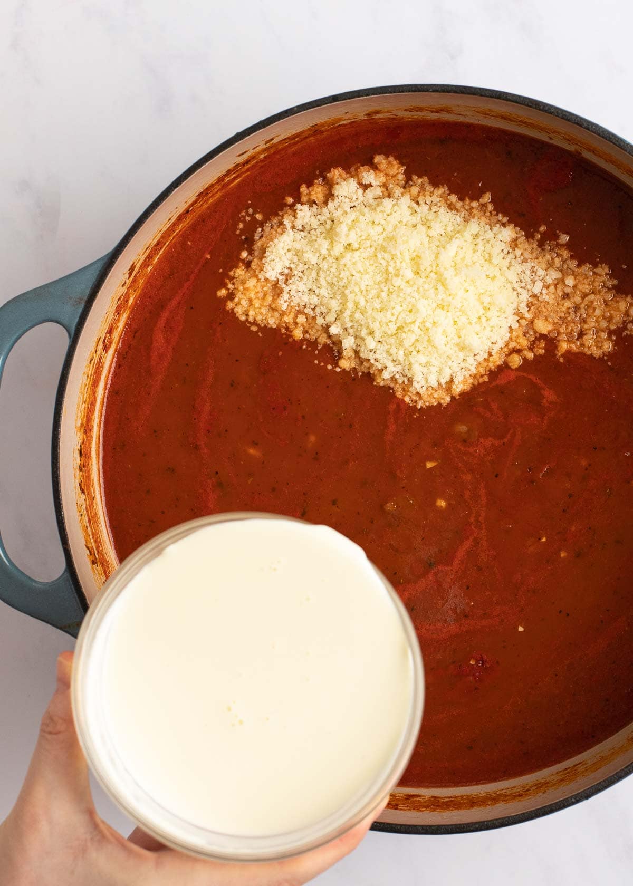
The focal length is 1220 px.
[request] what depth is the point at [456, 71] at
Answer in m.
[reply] 0.468
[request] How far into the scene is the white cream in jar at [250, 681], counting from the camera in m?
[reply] 0.349
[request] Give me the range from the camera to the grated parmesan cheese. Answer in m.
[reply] 0.445
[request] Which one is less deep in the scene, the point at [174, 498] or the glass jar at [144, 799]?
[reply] glass jar at [144, 799]
